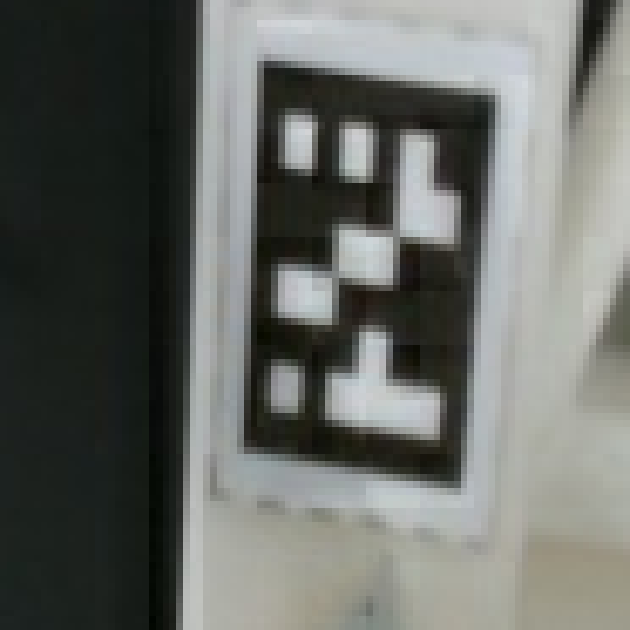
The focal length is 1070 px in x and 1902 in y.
Distance (the spot at pixel (240,23), the spot at pixel (328,565)) (cm) ... 3
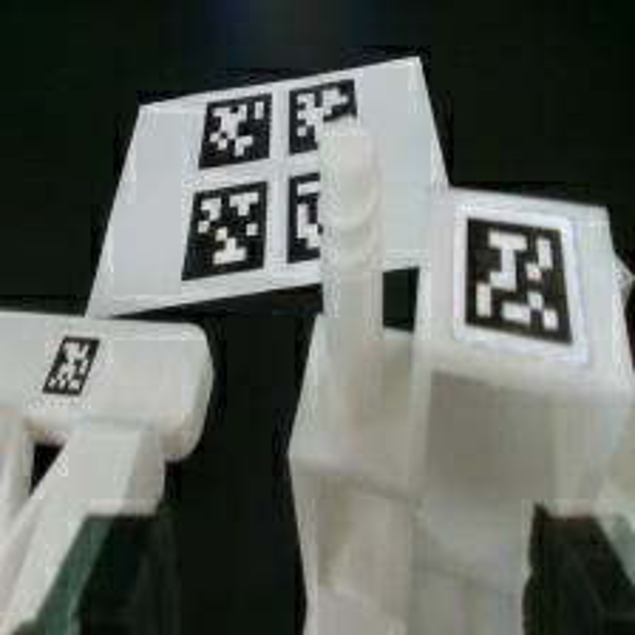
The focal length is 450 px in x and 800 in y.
Distance (the spot at pixel (557,151), the round peg at (352,216)) (cm) ... 23
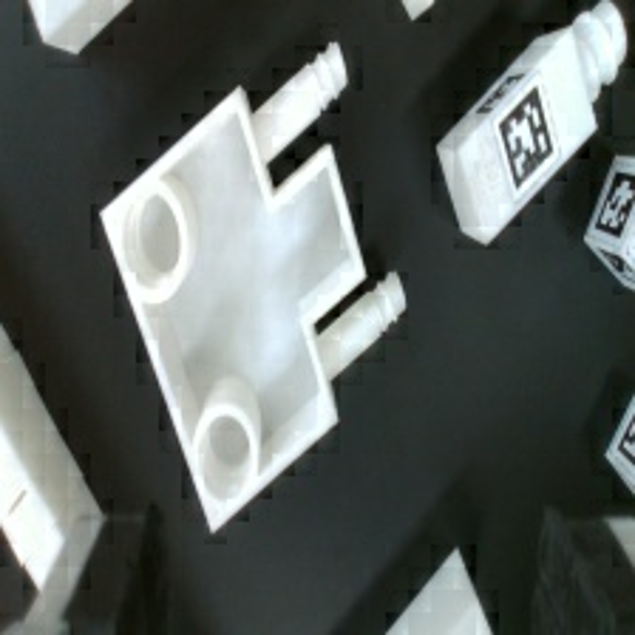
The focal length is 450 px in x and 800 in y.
Distance (the pegged seat slab at (242,299), the spot at pixel (457,63)) (cm) ... 13
